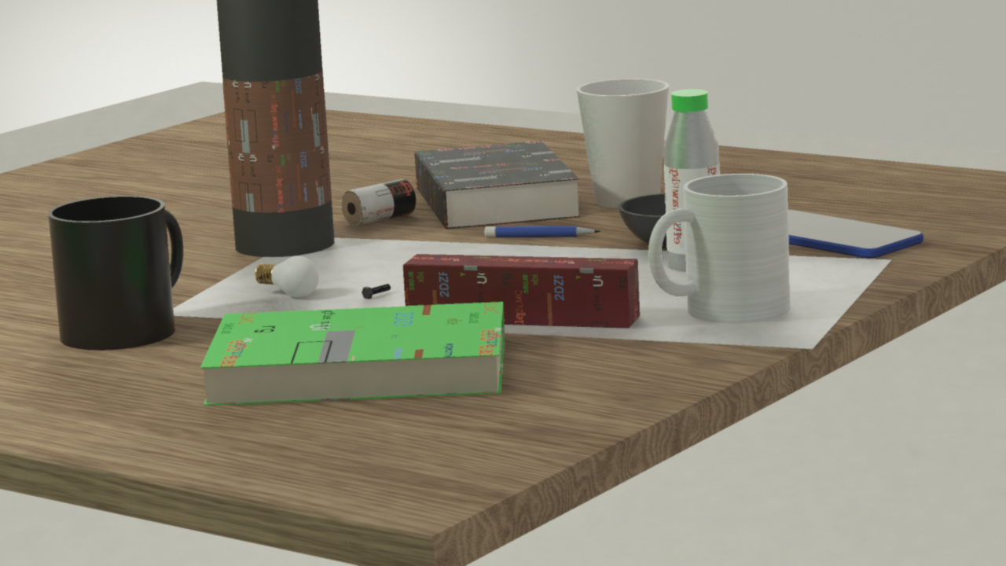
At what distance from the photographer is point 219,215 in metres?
2.532

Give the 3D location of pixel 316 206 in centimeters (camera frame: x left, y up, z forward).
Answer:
(16.3, 6.7, 236.2)

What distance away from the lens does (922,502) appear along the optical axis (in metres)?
4.408

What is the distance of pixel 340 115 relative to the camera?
2.978 metres

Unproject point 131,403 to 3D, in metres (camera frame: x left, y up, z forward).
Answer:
(0.268, -0.087, 1.953)

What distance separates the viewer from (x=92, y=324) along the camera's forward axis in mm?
2091

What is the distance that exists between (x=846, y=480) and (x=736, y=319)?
98.61 inches

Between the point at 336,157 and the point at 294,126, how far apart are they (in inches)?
16.80

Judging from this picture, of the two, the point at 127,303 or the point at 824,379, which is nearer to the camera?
the point at 127,303

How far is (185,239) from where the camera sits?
96.19 inches

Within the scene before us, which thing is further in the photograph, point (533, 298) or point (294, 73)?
point (294, 73)

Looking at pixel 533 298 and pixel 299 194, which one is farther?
pixel 299 194

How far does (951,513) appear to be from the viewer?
4350 millimetres

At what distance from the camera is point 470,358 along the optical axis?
1927 millimetres

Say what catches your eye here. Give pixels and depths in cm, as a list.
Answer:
- mug [115, 271]: 208.0 cm
- bulb [290, 276]: 220.2 cm

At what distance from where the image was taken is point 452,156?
2564 mm

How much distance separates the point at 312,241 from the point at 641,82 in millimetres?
361

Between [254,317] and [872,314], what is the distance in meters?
0.474
